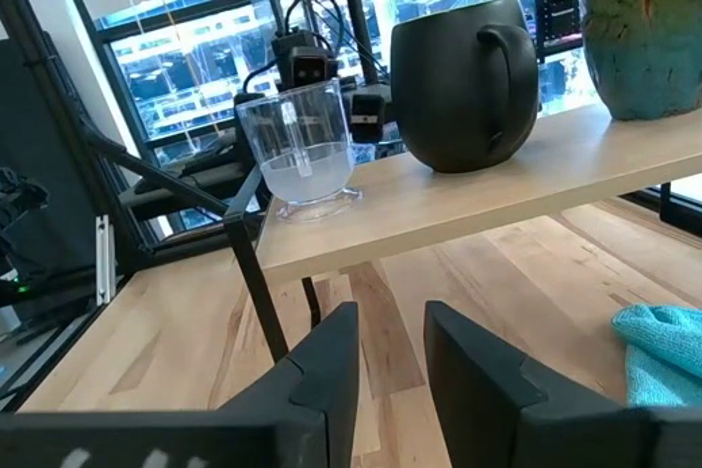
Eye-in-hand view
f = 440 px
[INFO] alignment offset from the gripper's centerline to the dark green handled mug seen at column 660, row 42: 19.5 centimeters to the right / 8.0 centimeters up
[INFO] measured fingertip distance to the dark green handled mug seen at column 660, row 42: 31.0 centimeters
